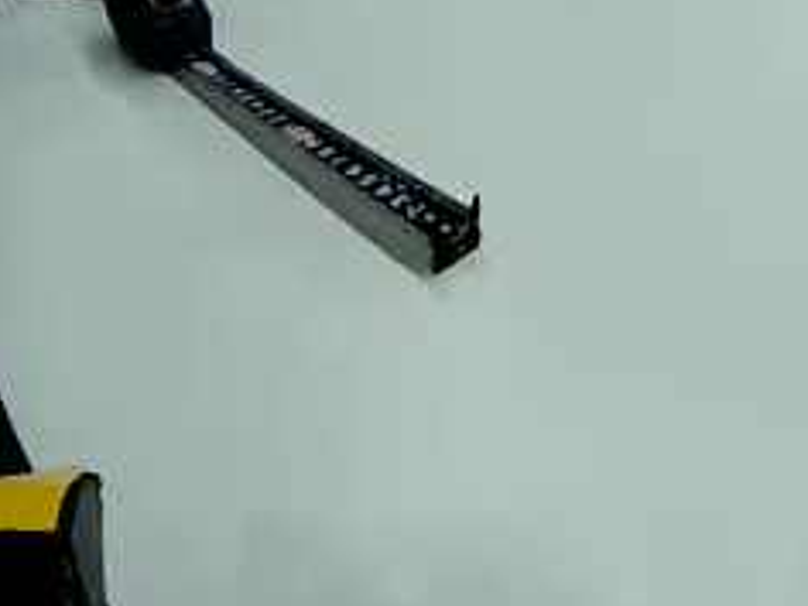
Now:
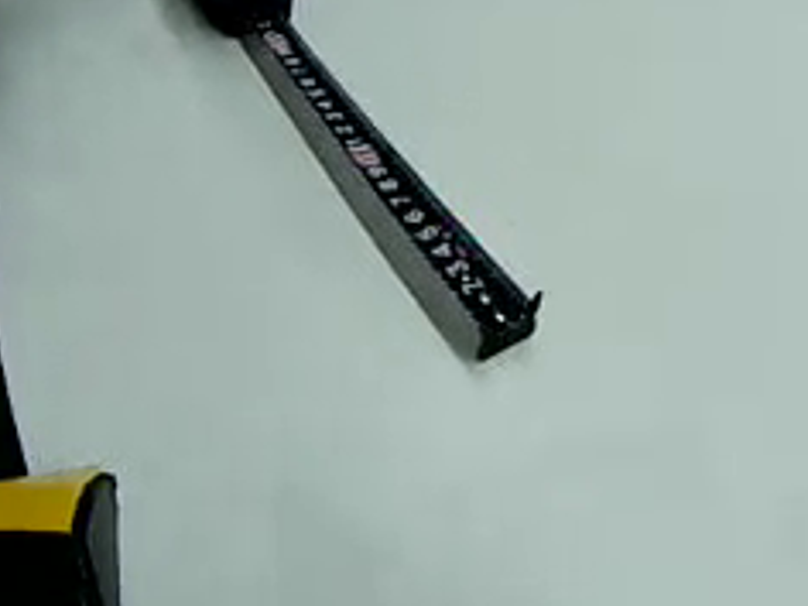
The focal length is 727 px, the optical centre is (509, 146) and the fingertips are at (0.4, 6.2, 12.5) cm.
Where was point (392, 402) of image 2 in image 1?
[353, 335]
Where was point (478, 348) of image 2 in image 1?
[431, 262]
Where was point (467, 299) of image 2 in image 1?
[414, 221]
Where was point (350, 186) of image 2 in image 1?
[291, 162]
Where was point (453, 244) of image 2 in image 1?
[393, 183]
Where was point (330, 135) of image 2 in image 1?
[266, 127]
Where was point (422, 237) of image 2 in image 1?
[364, 184]
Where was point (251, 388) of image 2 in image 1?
[227, 341]
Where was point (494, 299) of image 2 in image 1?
[438, 216]
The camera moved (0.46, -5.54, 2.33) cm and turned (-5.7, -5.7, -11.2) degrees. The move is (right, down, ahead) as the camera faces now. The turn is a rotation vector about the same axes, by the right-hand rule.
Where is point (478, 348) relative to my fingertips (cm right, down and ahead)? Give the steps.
In image 1: (431, 262)
Lens distortion: small
With the camera's turn undone = (431, 262) rotated by (5.7, 5.7, 11.2) degrees = (490, 179)
Disparity in y = 179 - 348 = -169 px
Pixels from centre = 179 - 146 = 33 px
Depth = (focal length * move down - pixels from centre * move ahead) / disparity = (727 * (-5.54) - 33 * 2.33) / (-169) = (-4027.58 - 76.89) / (-169) = -4104.47 / (-169) = 24.3 cm
Right of the camera: about -1.1 cm
Down from the camera: about 6.9 cm
From the fingertips = (right, down, depth) - fingertips = (-1.1, 6.9, 24.3) - (0.4, 6.2, 12.5) = (-1.5, 0.7, 11.8) cm
Would the fingertips close on that exact spot? no
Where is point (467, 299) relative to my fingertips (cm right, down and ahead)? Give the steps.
In image 1: (414, 221)
Lens distortion: small
With the camera's turn undone = (414, 221) rotated by (5.7, 5.7, 11.2) degrees = (481, 136)
Disparity in y = 136 - 299 = -163 px
Pixels from centre = 136 - 146 = -10 px
Depth = (focal length * move down - pixels from centre * move ahead) / disparity = (727 * (-5.54) - (-10) * 2.33) / (-163) = (-4027.58 - (-23.3)) / (-163) = -4004.28 / (-163) = 24.6 cm
Right of the camera = (x - centre x) * depth / focal length = (467 - 509) * 24.6 / 727 = -1.4 cm
Down from the camera = (y - centre y) * depth / focal length = (299 - 146) * 24.6 / 727 = 5.2 cm
From the fingertips = (right, down, depth) - fingertips = (-1.4, 5.2, 24.6) - (0.4, 6.2, 12.5) = (-1.8, -1.0, 12.1) cm
Would the fingertips close on that exact spot? no
